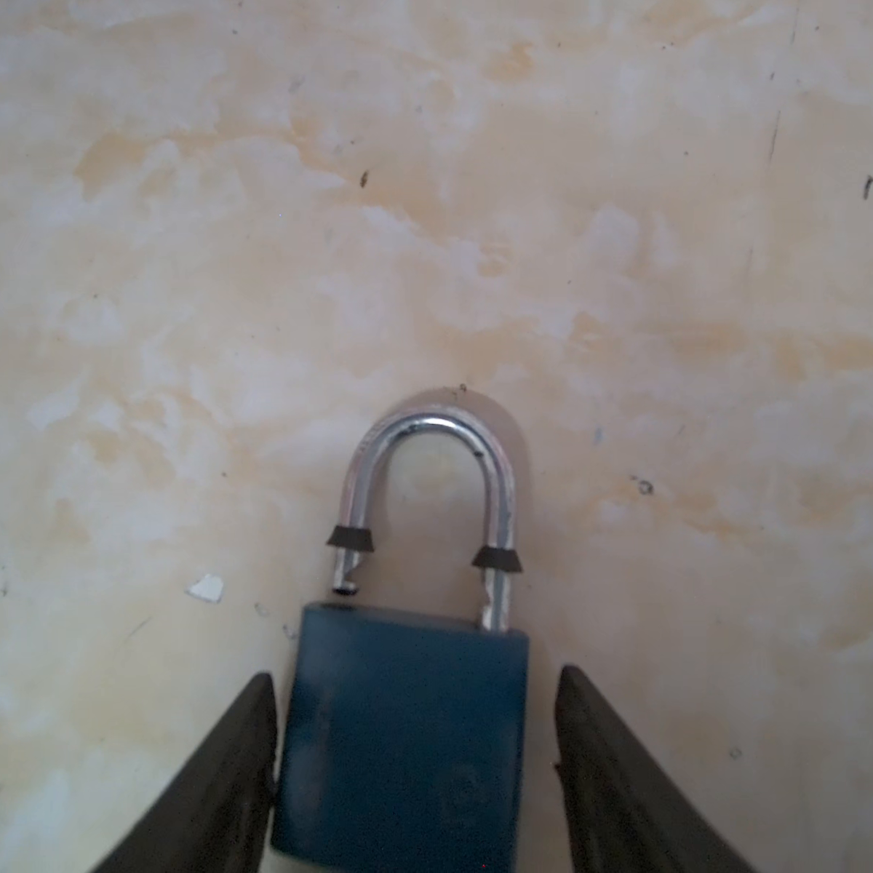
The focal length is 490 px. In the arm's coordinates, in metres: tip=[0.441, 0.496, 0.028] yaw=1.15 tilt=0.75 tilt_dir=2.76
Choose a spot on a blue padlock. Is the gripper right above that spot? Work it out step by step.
Blue padlock: pixel (404, 726)
Spot straight below the gripper: (407, 706)
Error right in the image ≈ -0.001 m
Error up in the image ≈ -0.001 m
Image right, in the arm's axes = (cos(yaw), sin(yaw)) = (cos(1.15), sin(1.15)) = (0.408, 0.913)
Image up, in the arm's axes = (-sin(yaw), cos(yaw)) = (-0.913, 0.408)
Move = error right * image right + error up * image up = -0.001 * (0.408, 0.913) + (-0.001) * (-0.913, 0.408) = (0.001, -0.001) m
Goal = tip + move = (0.441, 0.496) + (0.001, -0.001) = (0.442, 0.495) m
Distance to move = sqrt(0.001^2 + (-0.001)^2) = 0.001 m
Lined up (within 0.02 m)? 0.001 < 0.02, so yes
